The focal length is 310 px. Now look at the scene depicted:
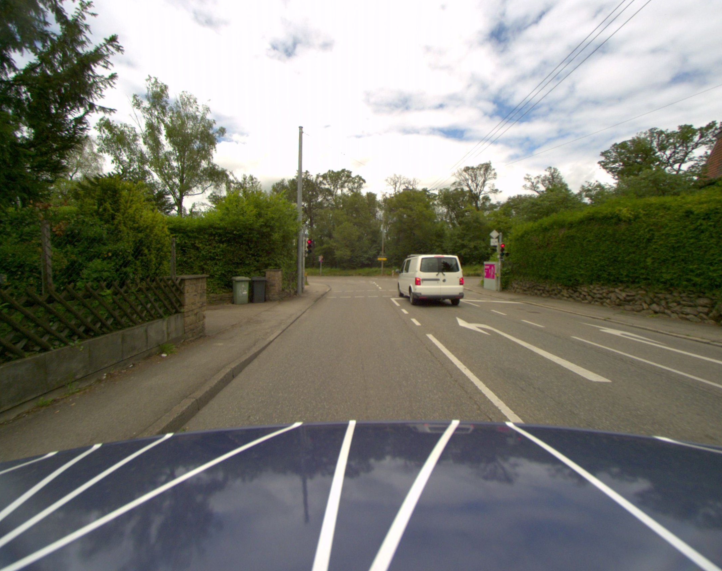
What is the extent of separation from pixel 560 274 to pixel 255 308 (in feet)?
43.5

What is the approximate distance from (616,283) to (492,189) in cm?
6048

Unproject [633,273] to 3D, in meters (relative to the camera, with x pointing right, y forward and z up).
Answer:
(9.14, 10.53, 0.41)

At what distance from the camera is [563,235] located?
13.3 meters

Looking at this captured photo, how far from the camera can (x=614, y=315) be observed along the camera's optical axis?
10.6 meters

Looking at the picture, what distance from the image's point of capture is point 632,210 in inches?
407

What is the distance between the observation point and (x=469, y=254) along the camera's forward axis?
46.2m

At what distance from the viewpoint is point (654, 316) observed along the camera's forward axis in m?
10.1

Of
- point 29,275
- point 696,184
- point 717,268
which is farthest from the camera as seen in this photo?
point 696,184

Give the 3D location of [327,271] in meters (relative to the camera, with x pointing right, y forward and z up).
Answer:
(-5.80, 51.75, 2.48)

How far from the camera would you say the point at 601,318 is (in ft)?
33.7

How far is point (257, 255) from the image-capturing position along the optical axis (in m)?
12.5

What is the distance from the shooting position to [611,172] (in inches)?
1847

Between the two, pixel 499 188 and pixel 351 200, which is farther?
pixel 499 188

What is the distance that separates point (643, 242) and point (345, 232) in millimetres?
46396

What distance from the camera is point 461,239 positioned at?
44.5 m

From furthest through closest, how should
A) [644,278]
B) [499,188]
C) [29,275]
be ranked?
1. [499,188]
2. [644,278]
3. [29,275]

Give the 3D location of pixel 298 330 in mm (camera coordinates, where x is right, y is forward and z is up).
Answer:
(-1690, 8158, -1177)

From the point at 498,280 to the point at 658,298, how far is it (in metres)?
10.3

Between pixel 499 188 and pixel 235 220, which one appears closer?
pixel 235 220

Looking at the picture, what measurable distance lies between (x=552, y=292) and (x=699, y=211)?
24.1ft

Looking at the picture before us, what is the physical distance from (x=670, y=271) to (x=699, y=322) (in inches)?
60.5

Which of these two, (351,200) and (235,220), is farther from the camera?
(351,200)
